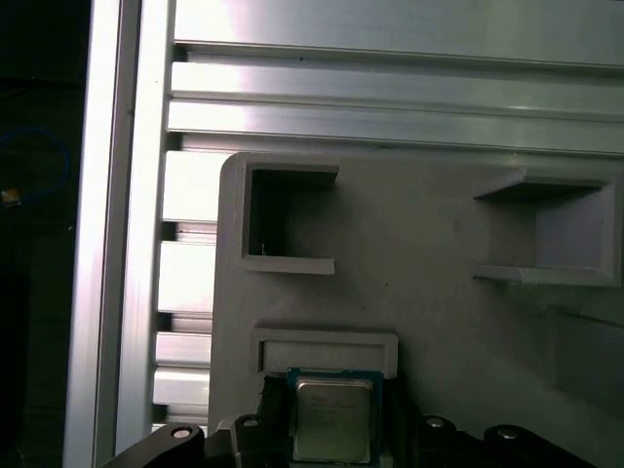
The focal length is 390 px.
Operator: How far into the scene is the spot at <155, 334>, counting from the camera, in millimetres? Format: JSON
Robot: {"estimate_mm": 170}
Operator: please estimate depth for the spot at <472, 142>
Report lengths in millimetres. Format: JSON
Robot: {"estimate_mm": 172}
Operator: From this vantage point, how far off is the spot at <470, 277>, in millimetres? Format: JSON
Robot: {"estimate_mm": 163}
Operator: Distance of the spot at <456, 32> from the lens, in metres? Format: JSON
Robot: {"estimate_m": 0.172}
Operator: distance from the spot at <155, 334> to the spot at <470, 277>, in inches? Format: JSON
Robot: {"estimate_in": 5.5}
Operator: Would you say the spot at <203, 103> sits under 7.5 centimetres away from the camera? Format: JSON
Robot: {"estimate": false}
